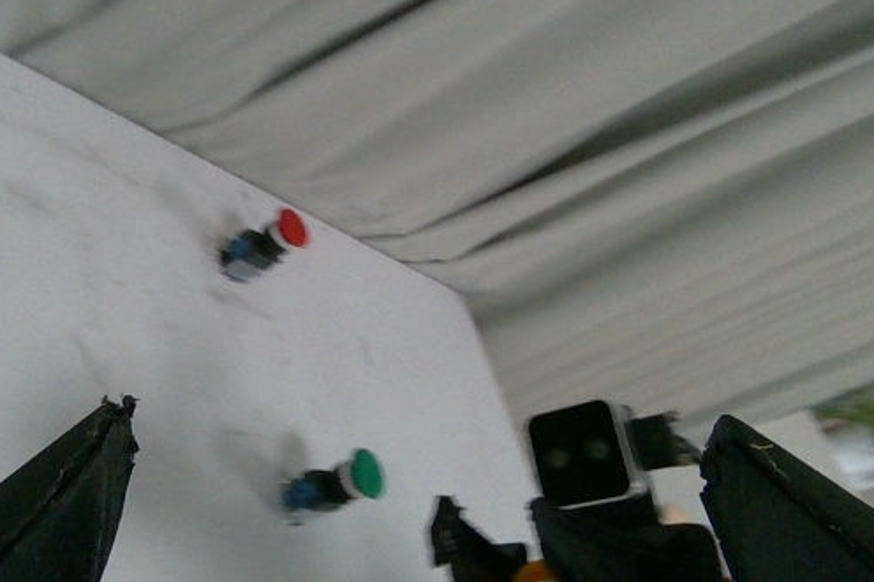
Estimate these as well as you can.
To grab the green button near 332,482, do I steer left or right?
Going by the photo, left.

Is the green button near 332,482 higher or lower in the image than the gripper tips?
The green button near 332,482 is lower in the image.

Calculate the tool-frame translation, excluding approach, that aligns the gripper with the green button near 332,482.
It's 0.02 metres to the left and 0.33 metres down.

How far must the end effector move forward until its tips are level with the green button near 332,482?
0.29 metres in the pointing direction.

